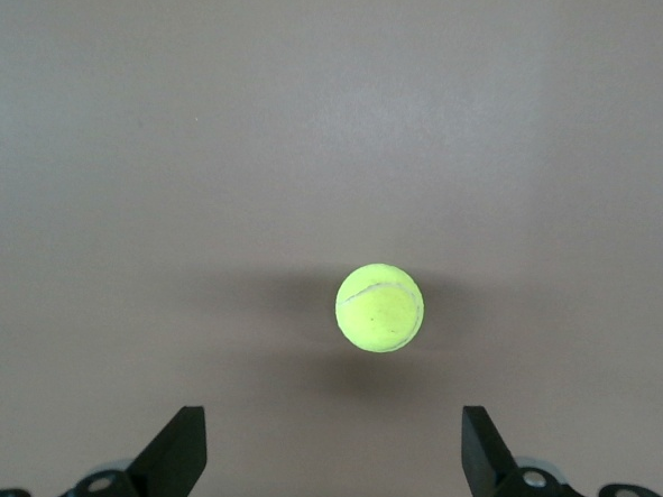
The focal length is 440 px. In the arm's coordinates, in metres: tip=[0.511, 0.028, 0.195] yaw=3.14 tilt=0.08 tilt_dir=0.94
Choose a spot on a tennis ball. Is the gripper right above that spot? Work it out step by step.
Tennis ball: pixel (378, 307)
Where the gripper would land: (357, 306)
Error right in the picture ~ 0.015 m
Error up in the picture ~ 0.000 m
Picture right, in the arm's axes = (cos(yaw), sin(yaw)) = (cos(3.14), sin(3.14)) = (-1.000, 0.002)
Picture up, in the arm's axes = (-sin(yaw), cos(yaw)) = (-0.002, -1.000)
Move = error right * picture right + error up * picture up = 0.015 * (-1.000, 0.002) + 0.000 * (-0.002, -1.000) = (-0.015, 0.000) m
Goal = tip + move = (0.511, 0.028) + (-0.015, 0.000) = (0.496, 0.028) m
Distance to move = sqrt((-0.015)**2 + 0.000**2) = 0.015 m
Lined up (within 0.02 m)? 0.015 < 0.02, so yes
